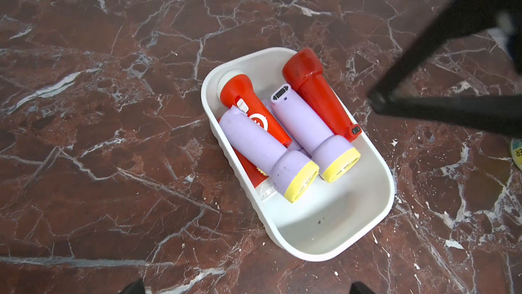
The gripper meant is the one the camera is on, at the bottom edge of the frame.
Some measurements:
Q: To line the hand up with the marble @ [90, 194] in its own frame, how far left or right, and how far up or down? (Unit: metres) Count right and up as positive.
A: [-0.187, -0.056]
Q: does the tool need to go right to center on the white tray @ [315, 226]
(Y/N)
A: Y.
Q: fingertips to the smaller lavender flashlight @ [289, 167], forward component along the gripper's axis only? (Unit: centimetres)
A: 12.8
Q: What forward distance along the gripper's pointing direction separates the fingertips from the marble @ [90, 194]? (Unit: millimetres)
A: 160
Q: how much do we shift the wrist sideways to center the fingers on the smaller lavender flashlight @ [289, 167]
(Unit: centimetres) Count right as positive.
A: 4.3
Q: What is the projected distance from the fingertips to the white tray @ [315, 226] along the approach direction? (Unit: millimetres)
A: 163
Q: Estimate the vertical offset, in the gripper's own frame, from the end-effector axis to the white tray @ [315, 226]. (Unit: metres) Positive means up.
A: -0.106
